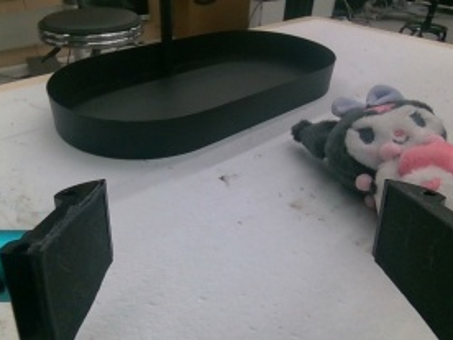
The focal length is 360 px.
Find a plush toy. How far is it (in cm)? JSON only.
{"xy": [381, 143], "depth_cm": 19.6}
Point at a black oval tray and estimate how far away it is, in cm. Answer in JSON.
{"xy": [151, 101], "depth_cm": 33.4}
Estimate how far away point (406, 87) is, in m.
0.39
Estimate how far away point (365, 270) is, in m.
0.18
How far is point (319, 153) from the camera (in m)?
0.24
